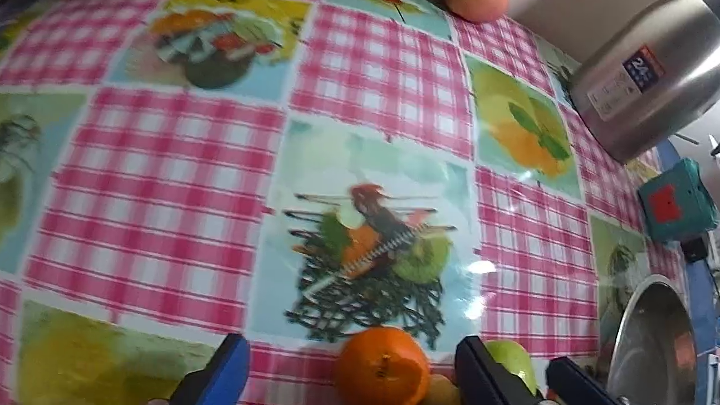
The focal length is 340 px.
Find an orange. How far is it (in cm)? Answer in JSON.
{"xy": [382, 370], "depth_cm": 12.3}
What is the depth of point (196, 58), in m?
0.173
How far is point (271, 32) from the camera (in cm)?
19.5
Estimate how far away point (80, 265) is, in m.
0.126
